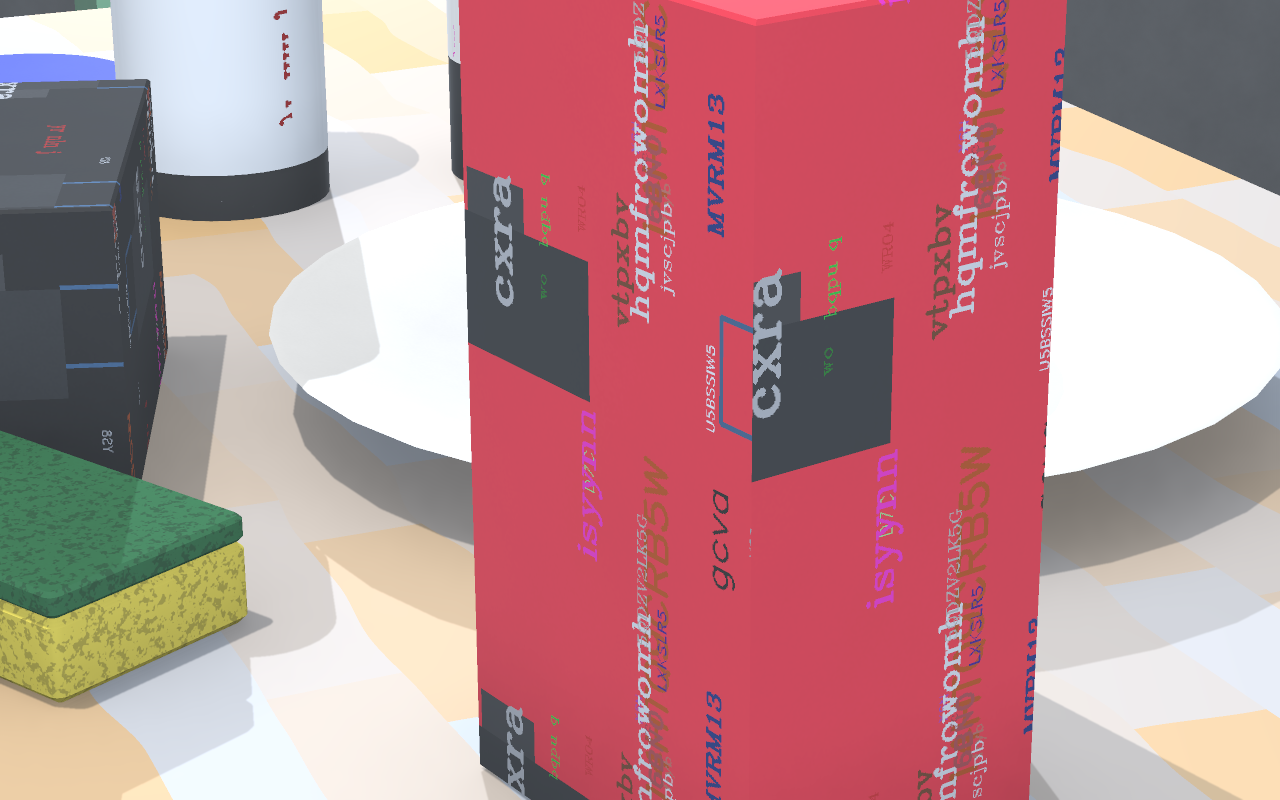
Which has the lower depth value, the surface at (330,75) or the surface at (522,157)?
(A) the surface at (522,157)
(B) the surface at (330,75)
A
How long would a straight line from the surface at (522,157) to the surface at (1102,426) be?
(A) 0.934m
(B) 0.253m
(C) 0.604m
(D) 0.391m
B
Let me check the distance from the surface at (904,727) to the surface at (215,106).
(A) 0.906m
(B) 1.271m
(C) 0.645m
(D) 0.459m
D
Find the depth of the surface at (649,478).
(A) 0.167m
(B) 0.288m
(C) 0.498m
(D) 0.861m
C
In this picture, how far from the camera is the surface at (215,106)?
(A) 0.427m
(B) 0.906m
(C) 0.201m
B
